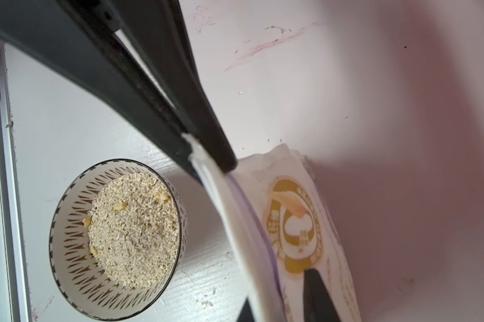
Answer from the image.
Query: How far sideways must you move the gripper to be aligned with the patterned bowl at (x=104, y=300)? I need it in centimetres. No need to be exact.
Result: 15 left
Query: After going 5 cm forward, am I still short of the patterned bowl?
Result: yes
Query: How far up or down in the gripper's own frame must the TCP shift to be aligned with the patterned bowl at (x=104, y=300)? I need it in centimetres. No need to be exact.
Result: 14 down
